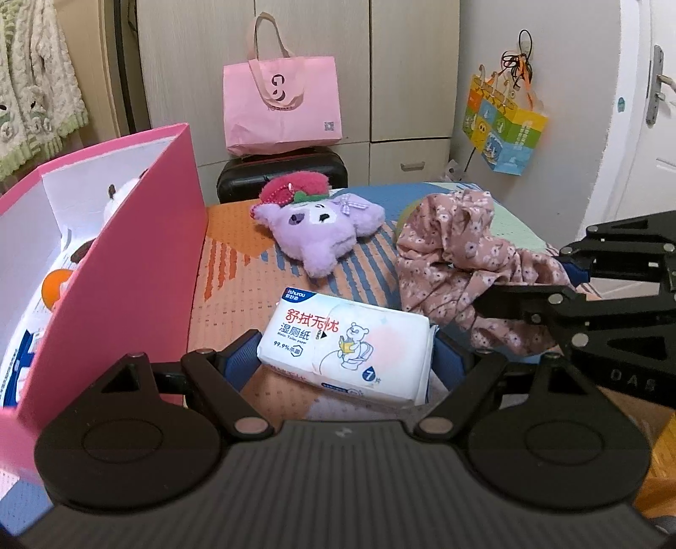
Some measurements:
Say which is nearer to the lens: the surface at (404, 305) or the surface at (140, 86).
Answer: the surface at (404, 305)
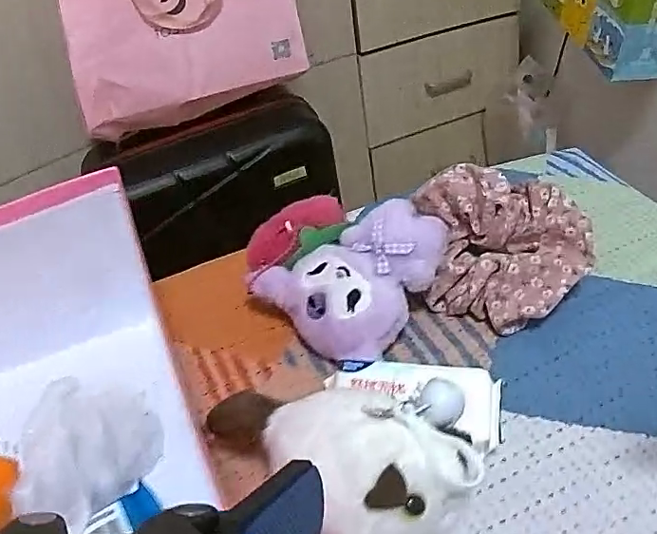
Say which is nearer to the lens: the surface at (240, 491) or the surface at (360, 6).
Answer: the surface at (240, 491)
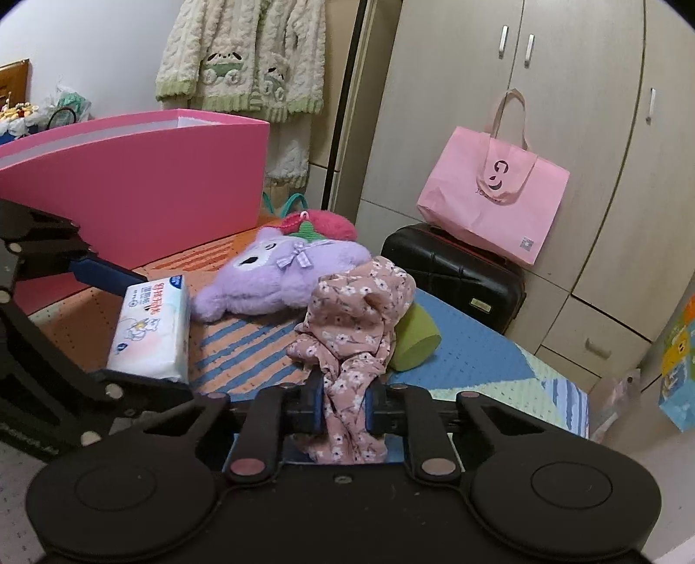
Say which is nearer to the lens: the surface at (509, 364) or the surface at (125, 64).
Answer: the surface at (509, 364)
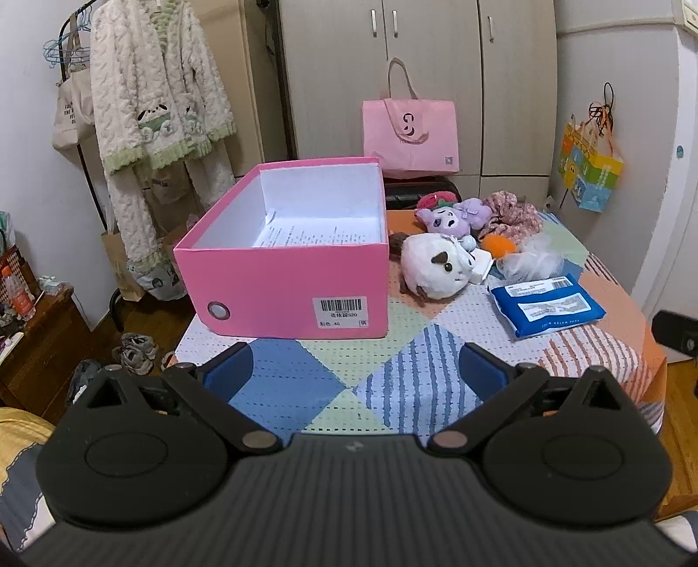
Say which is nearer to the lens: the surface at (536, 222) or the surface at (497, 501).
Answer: the surface at (497, 501)
